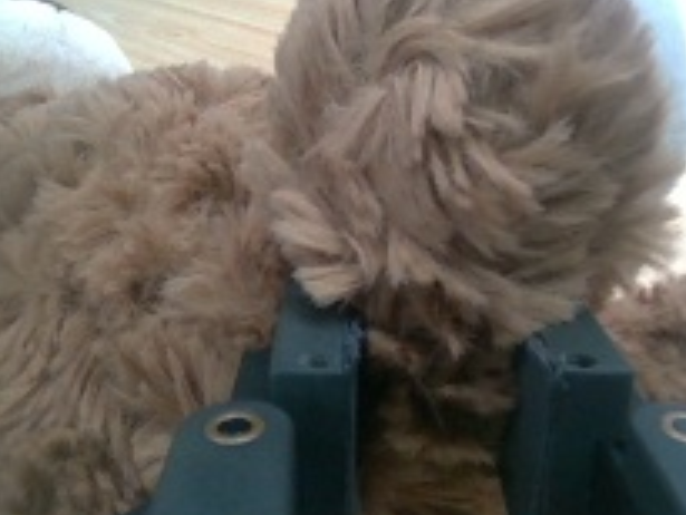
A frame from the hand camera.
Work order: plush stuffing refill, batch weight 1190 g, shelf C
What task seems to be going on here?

The gripper seems to be reaching for or taking hold of a fluffy brown plush item.

What is the distance between the camera and the spot at <189, 443>, in cm? Use a full sentence.

The depth of the spot at <189, 443> is 7.1 cm.

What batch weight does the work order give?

1190 g

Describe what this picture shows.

A close view of shaggy brown plush fur, including a rounded tuft, with two dark blue-green gripper fingers in front and a light wood surface and pale shapes behind.

What distance is the spot seen at <436, 372> from the camera at, in cm? Use a full sentence.

The spot seen at <436, 372> has a depth from the camera of 9.3 cm.

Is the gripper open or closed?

The gripper is open, with a clear gap between its two fingers.

In terms of depth, which comes first from the camera: the spot at <593, 382> or the spot at <138, 426>? Use a full sentence.

Between the spot at <138, 426> and the spot at <593, 382>, the nearer to the camera turns out to be the spot at <593, 382>.

how far is the spot at <593, 382> from the spot seen at <436, 372> in real life
Give it in cm. Use a full sentence.

The spot seen at <436, 372> and the spot at <593, 382> are 2.1 cm apart.

